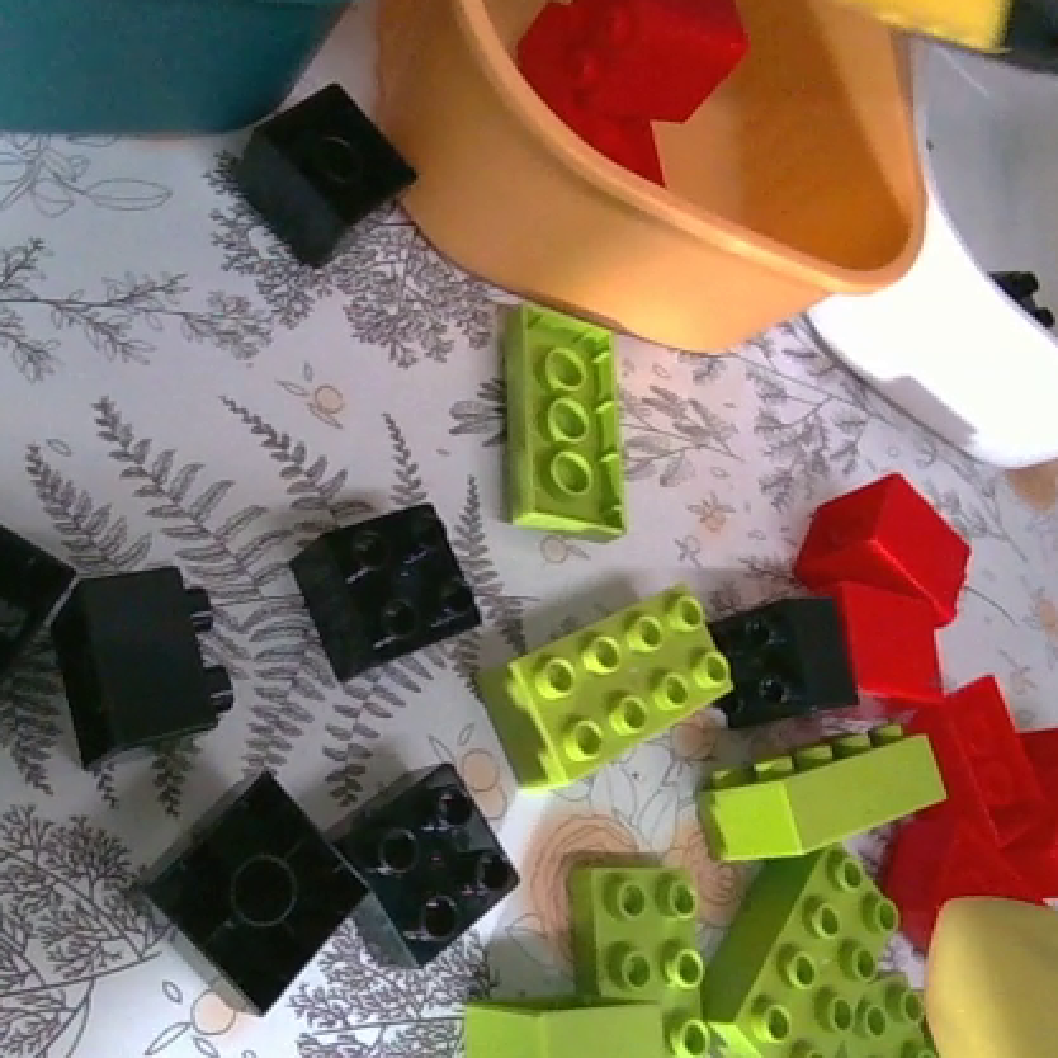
If this photo were flipped top to bottom, which half would the part of the orange tub at pixel (790, 204) appear in, right or left? Answer in JSON.
=> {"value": "right"}
Viewed in portrait after an anticlockwise quarter-turn, does the orange tub at pixel (790, 204) lie toward the top or bottom? Answer in JSON.
=> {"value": "top"}
Which border of the frame, right or left, lies furthest from the square black brick at pixel (315, 171)? Answer in JSON.
=> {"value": "right"}
